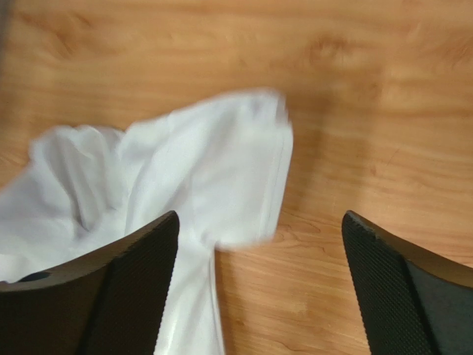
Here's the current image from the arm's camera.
- hand lateral shift for the white fabric at [196, 161] (meters): left: 0.07
- the white fabric at [196, 161] forward distance from tips along the tool axis (meters): 0.13
